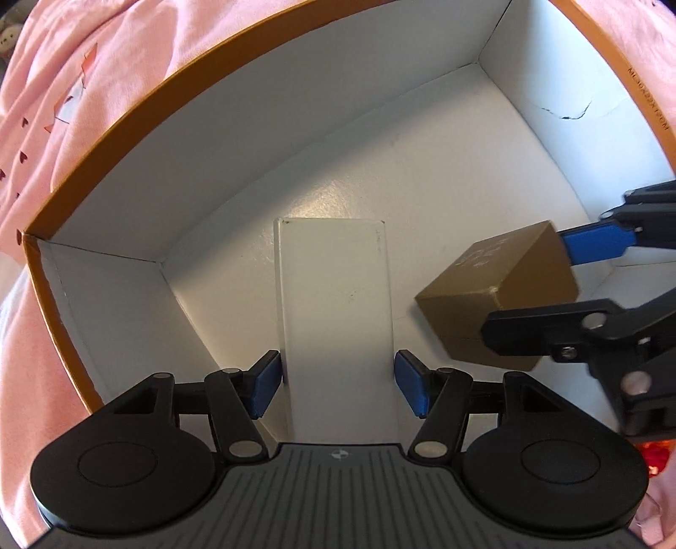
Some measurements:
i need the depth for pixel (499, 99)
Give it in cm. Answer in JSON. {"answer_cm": 19}
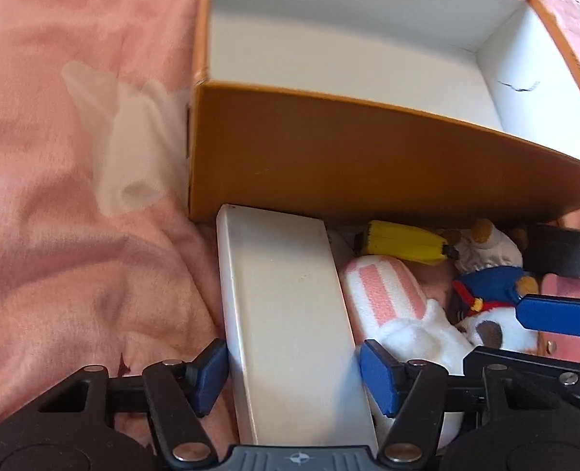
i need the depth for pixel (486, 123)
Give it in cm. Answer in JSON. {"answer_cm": 31}
